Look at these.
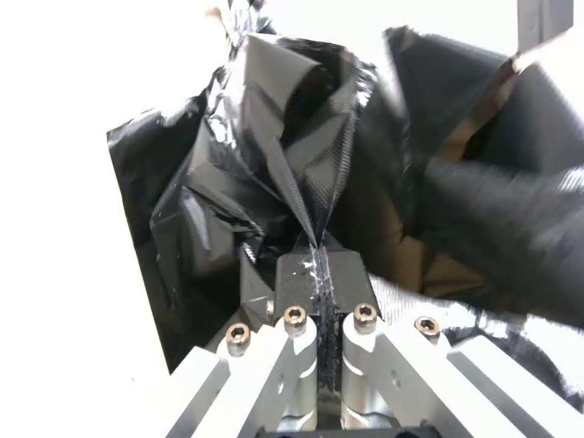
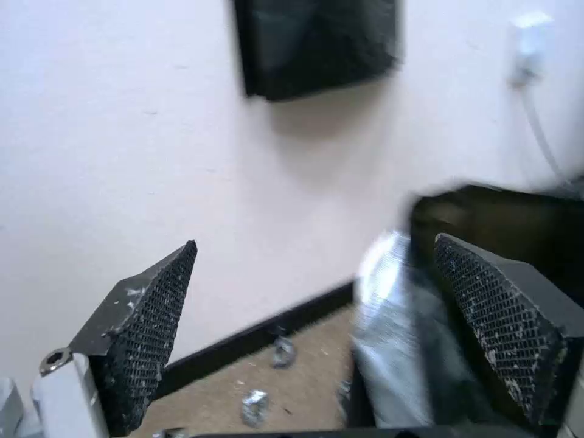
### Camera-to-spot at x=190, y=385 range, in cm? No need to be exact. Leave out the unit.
64

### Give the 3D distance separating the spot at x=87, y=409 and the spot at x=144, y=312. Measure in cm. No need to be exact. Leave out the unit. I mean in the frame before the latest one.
8

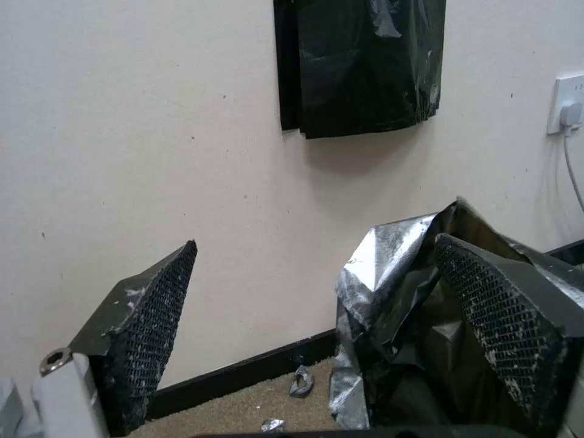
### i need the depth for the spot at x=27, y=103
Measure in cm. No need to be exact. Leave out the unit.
43

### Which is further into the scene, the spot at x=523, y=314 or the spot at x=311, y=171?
spot at x=311, y=171

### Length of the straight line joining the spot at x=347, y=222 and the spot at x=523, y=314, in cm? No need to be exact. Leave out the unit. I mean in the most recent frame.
54

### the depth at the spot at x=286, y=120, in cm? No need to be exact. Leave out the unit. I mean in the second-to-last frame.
55

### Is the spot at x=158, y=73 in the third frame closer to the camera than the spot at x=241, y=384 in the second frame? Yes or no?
Yes

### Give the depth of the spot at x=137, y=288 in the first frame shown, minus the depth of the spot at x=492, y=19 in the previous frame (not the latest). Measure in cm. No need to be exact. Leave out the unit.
-32

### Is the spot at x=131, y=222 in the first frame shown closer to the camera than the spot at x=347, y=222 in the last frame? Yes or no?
Yes

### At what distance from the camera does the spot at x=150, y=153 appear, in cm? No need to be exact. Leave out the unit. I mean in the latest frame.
49

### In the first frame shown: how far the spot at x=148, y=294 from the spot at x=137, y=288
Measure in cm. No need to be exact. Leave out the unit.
1

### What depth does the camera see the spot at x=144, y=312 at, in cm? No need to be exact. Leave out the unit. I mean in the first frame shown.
28

